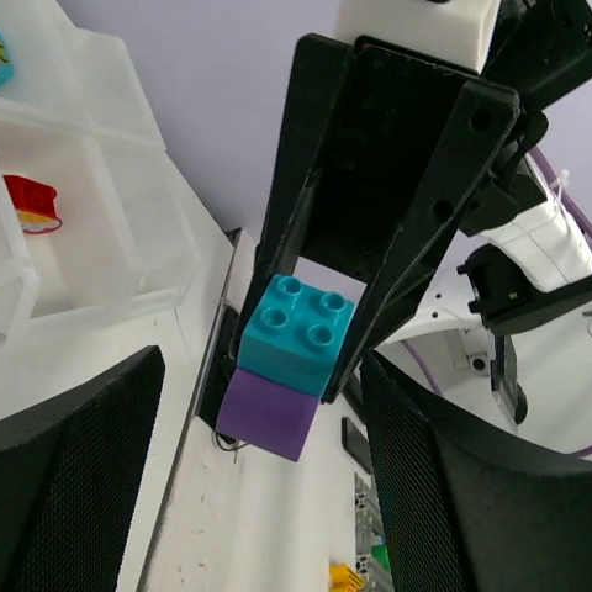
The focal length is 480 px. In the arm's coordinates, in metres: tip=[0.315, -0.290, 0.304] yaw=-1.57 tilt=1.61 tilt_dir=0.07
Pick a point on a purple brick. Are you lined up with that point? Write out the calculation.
Purple brick: pixel (264, 413)
Where the gripper would land if lowered vertically: left of the image
Offset right in the image ≈ 0.022 m
Offset up in the image ≈ -0.005 m
Image right, in the arm's axes = (cos(yaw), sin(yaw)) = (cos(-1.57), sin(-1.57)) = (0.001, -1.000)
Image up, in the arm's axes = (-sin(yaw), cos(yaw)) = (1.000, 0.001)
Move = offset right × image right + offset up × image up = 0.022 × (0.001, -1.000) + (-0.005) × (1.000, 0.001) = (-0.005, -0.022) m
New position = tip + move = (0.315, -0.290) + (-0.005, -0.022) = (0.310, -0.312) m
Length of the move = √((-0.005)² + (-0.022)²) = 0.023 m
Lined up (within 0.02 m)? 0.023 ≥ 0.02, so no
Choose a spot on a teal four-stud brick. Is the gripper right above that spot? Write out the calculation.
Teal four-stud brick: pixel (295, 333)
Where the gripper would land if lowered vertically: left of the image
Offset right in the image ≈ 0.007 m
Offset up in the image ≈ 0.010 m
Image right, in the arm's axes = (cos(yaw), sin(yaw)) = (cos(-1.57), sin(-1.57)) = (0.001, -1.000)
Image up, in the arm's axes = (-sin(yaw), cos(yaw)) = (1.000, 0.001)
Move = offset right × image right + offset up × image up = 0.007 × (0.001, -1.000) + 0.010 × (1.000, 0.001) = (0.010, -0.007) m
New position = tip + move = (0.315, -0.290) + (0.010, -0.007) = (0.325, -0.297) m
Length of the move = √(0.010² + (-0.007)²) = 0.012 m
Lined up (within 0.02 m)? 0.012 < 0.02, so yes
